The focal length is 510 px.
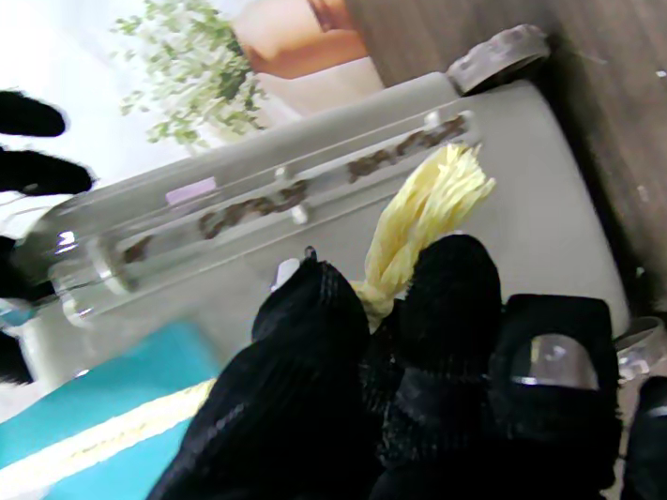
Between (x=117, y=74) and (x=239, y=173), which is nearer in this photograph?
(x=239, y=173)

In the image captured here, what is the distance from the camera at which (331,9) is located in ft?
1.69

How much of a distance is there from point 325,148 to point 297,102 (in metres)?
0.28

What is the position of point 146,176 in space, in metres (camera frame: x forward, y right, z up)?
(0.216, -0.071, 0.028)

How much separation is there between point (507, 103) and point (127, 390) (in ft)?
0.66

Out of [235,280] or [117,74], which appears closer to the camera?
[235,280]

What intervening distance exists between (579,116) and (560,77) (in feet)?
0.07

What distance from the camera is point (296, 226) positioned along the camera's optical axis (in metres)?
0.21

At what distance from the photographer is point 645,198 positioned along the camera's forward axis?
0.726 ft

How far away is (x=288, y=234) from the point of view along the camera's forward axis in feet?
0.69

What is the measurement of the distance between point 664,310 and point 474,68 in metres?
0.15

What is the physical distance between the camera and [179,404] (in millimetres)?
191

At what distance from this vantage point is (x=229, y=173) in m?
0.21

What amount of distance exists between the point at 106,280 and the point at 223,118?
30.3 cm

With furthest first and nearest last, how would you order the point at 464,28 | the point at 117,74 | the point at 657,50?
1. the point at 117,74
2. the point at 464,28
3. the point at 657,50

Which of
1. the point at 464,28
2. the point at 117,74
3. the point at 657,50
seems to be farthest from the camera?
the point at 117,74

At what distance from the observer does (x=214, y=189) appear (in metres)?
0.21

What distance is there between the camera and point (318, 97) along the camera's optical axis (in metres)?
0.49

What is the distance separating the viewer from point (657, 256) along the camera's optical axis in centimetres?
22.7

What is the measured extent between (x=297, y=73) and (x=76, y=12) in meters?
0.20

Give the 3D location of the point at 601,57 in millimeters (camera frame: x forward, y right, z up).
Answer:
(218, 121, 87)

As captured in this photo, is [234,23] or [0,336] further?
[234,23]

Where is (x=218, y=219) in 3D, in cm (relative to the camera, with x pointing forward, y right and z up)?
(20.8, -4.3, 1.1)
